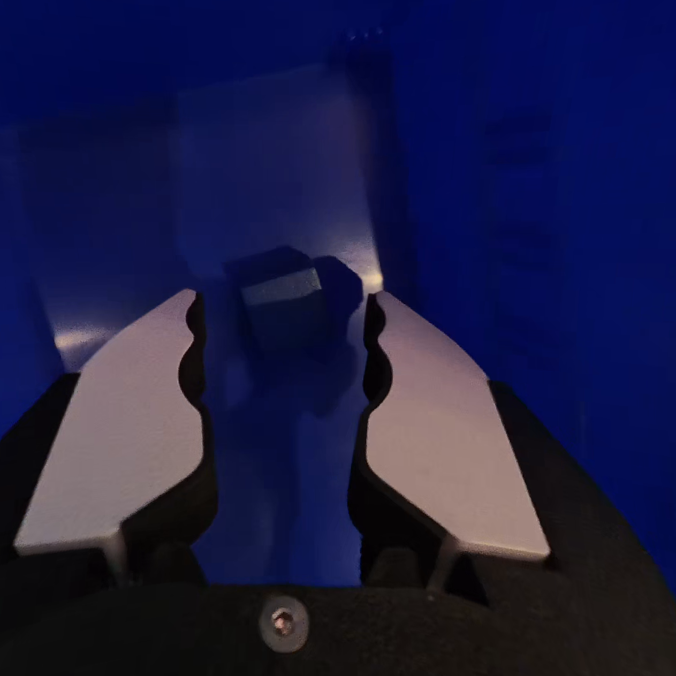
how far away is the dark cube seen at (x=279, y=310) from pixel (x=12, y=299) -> about 10.1 centimetres
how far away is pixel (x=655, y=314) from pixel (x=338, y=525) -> about 15.5 centimetres
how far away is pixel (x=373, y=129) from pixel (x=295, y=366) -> about 9.1 centimetres
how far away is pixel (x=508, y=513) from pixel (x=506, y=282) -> about 6.2 centimetres
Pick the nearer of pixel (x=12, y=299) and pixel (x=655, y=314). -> pixel (x=655, y=314)
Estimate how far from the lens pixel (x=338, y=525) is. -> about 19.5 centimetres
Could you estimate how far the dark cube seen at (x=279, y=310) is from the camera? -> about 13.5 centimetres
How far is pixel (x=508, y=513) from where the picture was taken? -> about 7.1 centimetres
